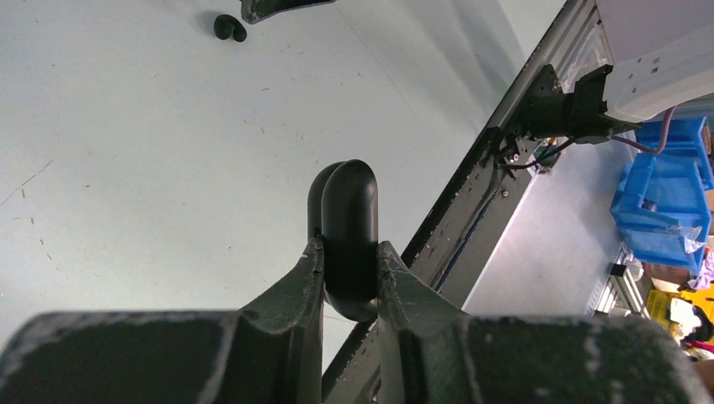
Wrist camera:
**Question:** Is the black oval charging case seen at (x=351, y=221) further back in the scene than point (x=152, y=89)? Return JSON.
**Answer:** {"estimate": false}

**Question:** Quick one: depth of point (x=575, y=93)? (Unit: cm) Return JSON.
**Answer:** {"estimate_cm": 48.0}

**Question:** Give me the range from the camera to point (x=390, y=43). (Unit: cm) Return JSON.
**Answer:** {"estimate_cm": 41.2}

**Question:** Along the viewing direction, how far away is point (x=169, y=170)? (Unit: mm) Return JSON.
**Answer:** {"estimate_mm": 294}

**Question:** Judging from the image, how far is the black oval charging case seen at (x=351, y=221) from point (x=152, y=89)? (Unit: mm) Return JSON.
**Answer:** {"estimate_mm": 237}

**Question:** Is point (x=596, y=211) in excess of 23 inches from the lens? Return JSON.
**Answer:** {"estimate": true}

